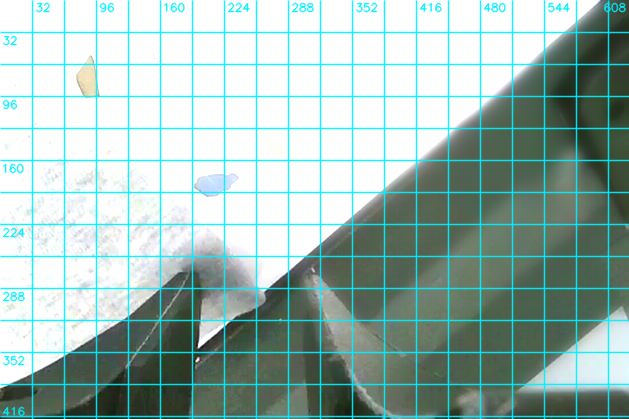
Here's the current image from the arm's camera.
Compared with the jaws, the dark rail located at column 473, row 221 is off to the right.
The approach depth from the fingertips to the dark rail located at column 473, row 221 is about 2.7 cm.
